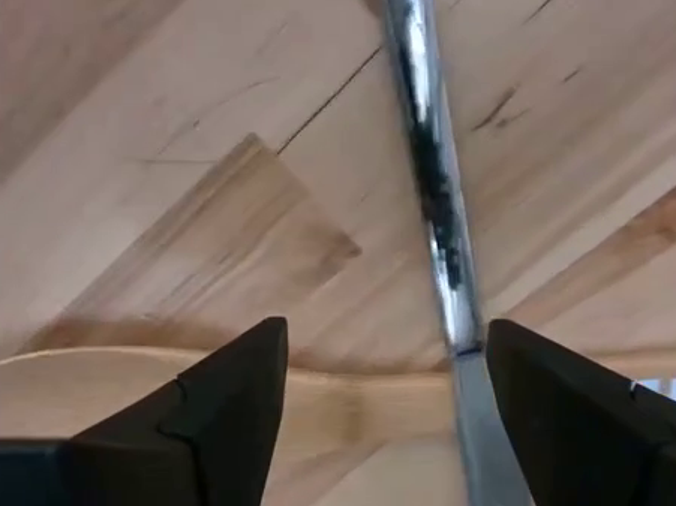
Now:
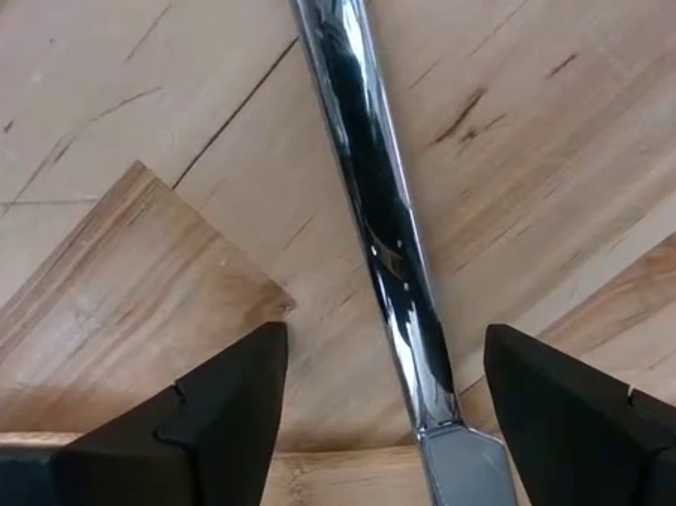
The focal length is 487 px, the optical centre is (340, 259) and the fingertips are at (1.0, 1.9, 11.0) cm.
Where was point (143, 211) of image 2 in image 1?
[251, 173]
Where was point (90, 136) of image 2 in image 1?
[219, 112]
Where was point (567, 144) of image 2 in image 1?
[571, 135]
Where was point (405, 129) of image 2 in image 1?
[457, 116]
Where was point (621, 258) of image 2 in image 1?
[606, 226]
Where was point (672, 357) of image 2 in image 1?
[646, 307]
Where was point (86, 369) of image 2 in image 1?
[187, 300]
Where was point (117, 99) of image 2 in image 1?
[244, 84]
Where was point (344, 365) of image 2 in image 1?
[393, 302]
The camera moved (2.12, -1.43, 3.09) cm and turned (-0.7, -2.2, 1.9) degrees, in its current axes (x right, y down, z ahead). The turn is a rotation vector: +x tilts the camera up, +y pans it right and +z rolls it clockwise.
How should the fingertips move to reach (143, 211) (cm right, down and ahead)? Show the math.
In image 1: (251, 173)
Lens distortion: small
Without the rotation = (251, 173) rotated by (0.7, 2.2, -1.9) degrees = (267, 170)
Shift in x = 267 - 143 = 124 px
Pixels from centre = 267 - 340 = -73 px
Depth = (focal length * move right - pixels from centre * move ahead) / shift = (487 * 2.12 - (-73) * 3.09) / 124 = (1032.44 - (-225.57)) / 124 = 1258.01 / 124 = 10.1 cm
Right of the camera = (x - centre x) * depth / focal length = (143 - 340) * 10.1 / 487 = -4.1 cm
Down from the camera = (y - centre y) * depth / focal length = (211 - 259) * 10.1 / 487 = -1.0 cm
From the fingertips = (right, down, depth) - fingertips = (-4.1, -1.0, 10.1) - (1.0, 1.9, 11.0) = (-5.1, -2.9, -0.9) cm
If I closed now, would that point be between the fingertips? no
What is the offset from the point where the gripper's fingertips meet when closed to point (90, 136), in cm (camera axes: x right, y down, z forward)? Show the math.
In image 1: (219, 112)
Lens distortion: small
Without the rotation = (219, 112) rotated by (0.7, 2.2, -1.9) degrees = (233, 111)
Shift in x = 233 - 90 = 143 px
Pixels from centre = 233 - 340 = -107 px
Depth = (focal length * move right - pixels from centre * move ahead) / shift = (487 * 2.12 - (-107) * 3.09) / 143 = (1032.44 - (-330.63)) / 143 = 1363.07 / 143 = 9.5 cm
Right of the camera = (x - centre x) * depth / focal length = (90 - 340) * 9.5 / 487 = -4.9 cm
Down from the camera = (y - centre y) * depth / focal length = (136 - 259) * 9.5 / 487 = -2.4 cm
From the fingertips = (right, down, depth) - fingertips = (-4.9, -2.4, 9.5) - (1.0, 1.9, 11.0) = (-5.9, -4.3, -1.5) cm
If I closed now, would that point be between the fingertips? no
